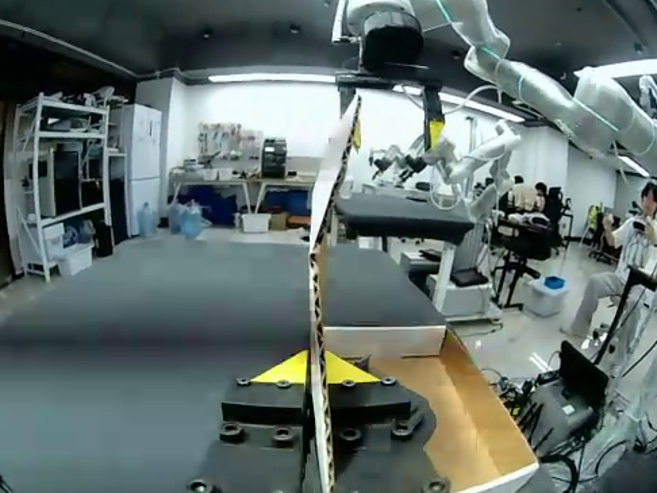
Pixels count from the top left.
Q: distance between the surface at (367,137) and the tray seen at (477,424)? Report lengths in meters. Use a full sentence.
A string stretched from the surface at (367,137) to the tray seen at (477,424) would measure 5.03 metres.
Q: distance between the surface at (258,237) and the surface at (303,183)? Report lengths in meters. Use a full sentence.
A string stretched from the surface at (258,237) to the surface at (303,183) would measure 1.17 metres.
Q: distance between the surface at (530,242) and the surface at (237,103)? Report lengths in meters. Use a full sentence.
A string stretched from the surface at (530,242) to the surface at (237,103) would measure 4.94 metres.
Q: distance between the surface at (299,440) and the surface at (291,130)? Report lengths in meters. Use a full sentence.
A string stretched from the surface at (299,440) to the surface at (291,130) would measure 5.09 metres.
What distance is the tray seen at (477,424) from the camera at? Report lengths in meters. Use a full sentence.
The distance from the camera to the tray seen at (477,424) is 0.19 metres.
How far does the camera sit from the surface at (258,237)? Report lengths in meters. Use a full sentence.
Seen from the camera, the surface at (258,237) lies at a depth of 3.81 metres.
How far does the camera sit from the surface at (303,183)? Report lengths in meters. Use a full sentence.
The range from the camera to the surface at (303,183) is 4.37 metres.
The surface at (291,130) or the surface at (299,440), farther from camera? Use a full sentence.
Measured from the camera, the farther of the surface at (291,130) and the surface at (299,440) is the surface at (291,130).
